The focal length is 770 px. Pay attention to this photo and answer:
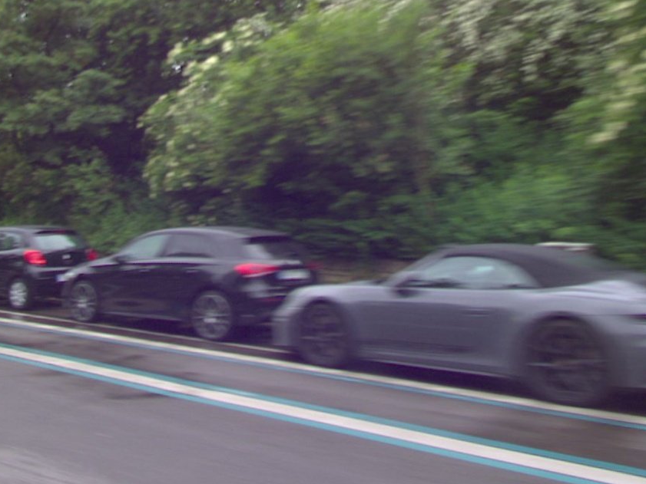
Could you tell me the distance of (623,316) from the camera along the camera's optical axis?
647cm

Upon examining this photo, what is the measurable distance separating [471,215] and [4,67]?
11729 millimetres

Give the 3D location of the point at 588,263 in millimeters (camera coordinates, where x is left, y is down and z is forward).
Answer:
(-2259, 168, 6977)

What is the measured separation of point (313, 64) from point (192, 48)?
5152 millimetres

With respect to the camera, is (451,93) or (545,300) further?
(451,93)

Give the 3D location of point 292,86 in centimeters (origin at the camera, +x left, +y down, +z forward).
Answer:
(51, -245, 1232)

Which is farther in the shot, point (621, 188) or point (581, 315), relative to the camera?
point (621, 188)

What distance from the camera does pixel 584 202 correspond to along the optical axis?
1123cm

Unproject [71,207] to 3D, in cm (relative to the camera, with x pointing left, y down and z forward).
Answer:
(692, -91, 2041)

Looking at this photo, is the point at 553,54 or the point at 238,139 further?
the point at 553,54

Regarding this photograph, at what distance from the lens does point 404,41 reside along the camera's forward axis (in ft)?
40.3

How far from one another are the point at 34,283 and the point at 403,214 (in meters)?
6.30

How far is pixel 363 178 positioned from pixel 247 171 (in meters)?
2.17

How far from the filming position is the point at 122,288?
10.8 m

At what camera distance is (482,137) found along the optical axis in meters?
14.4

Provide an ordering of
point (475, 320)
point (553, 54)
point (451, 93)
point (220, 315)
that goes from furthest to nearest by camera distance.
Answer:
point (553, 54)
point (451, 93)
point (220, 315)
point (475, 320)

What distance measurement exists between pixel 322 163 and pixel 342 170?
1458mm

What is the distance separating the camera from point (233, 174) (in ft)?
44.7

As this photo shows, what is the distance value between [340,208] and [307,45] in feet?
9.55

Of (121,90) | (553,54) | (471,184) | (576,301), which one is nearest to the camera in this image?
(576,301)

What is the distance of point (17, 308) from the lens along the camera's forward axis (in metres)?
12.6

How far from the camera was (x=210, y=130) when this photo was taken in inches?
565

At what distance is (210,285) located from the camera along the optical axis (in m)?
9.79
